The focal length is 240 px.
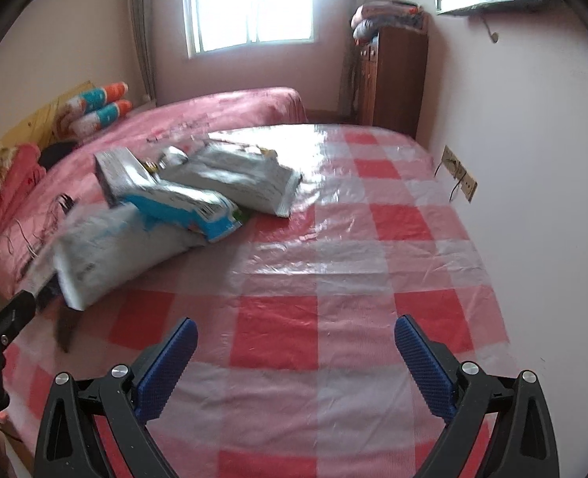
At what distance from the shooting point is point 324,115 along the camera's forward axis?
2330 millimetres

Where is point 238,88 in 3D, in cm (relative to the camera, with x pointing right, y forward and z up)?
(-60.8, 224.6, 165.4)

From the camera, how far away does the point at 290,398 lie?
0.391 feet

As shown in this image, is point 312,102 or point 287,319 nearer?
point 287,319

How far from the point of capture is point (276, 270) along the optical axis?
19.1 cm

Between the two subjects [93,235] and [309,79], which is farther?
[309,79]

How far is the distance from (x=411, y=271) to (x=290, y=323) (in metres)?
0.105

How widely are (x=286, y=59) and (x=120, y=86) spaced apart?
5.382 feet

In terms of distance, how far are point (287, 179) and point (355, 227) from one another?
101mm

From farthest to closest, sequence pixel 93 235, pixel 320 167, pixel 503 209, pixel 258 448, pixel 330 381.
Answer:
pixel 503 209 > pixel 320 167 > pixel 93 235 > pixel 330 381 > pixel 258 448

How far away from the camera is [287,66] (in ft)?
6.738

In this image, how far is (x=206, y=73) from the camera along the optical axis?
213.4 cm

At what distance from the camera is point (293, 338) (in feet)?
0.487

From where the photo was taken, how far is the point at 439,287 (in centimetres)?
16.5

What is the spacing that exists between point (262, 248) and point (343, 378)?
125 millimetres

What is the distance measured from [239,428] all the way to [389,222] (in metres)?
0.213

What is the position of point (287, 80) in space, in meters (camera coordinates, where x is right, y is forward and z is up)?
(-0.079, 2.157, 1.663)

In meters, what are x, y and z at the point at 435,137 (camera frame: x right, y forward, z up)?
(0.750, 1.062, 0.551)

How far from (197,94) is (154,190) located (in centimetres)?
285.7

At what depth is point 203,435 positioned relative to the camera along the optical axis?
0.328 feet

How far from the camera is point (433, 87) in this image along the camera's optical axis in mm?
986

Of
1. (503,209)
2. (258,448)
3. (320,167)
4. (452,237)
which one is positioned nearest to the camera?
(258,448)

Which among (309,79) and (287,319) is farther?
(309,79)
